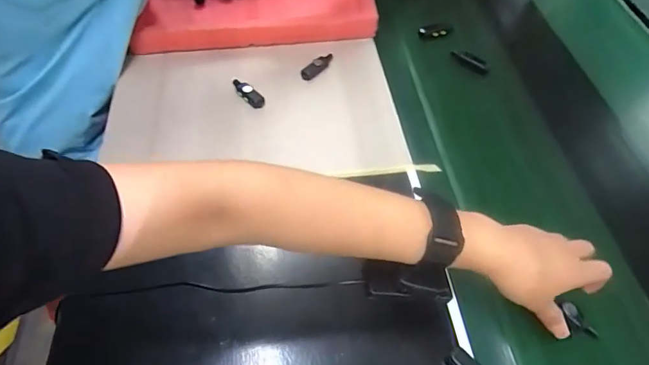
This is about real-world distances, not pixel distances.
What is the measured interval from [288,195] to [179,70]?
42.7 centimetres

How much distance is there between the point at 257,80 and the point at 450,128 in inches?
12.83

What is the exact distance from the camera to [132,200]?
251 mm

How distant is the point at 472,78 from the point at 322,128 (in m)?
0.242

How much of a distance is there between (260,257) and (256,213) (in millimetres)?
162

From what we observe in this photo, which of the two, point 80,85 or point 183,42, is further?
point 183,42

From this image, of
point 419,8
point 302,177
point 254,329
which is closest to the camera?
point 302,177

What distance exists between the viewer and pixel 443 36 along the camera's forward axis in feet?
2.328

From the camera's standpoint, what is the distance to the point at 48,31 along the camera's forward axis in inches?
20.69

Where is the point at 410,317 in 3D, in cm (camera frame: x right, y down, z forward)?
(9.9, 15.5, 51.9)

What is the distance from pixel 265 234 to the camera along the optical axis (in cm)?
31.2

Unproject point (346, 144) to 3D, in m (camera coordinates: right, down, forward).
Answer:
(0.033, -0.057, 0.683)

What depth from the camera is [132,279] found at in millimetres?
429

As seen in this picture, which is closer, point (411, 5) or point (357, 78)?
point (357, 78)

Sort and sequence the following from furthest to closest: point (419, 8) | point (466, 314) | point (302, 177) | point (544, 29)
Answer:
point (544, 29) → point (419, 8) → point (466, 314) → point (302, 177)

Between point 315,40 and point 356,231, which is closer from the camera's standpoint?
point 356,231

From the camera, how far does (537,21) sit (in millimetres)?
1068

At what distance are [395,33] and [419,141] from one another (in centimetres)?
18.4

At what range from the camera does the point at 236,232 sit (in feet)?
0.989

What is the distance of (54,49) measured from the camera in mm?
542

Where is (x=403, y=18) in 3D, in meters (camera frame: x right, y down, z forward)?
(0.128, -0.267, 0.742)

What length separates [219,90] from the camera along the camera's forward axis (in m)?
0.609

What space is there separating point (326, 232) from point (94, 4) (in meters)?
0.432
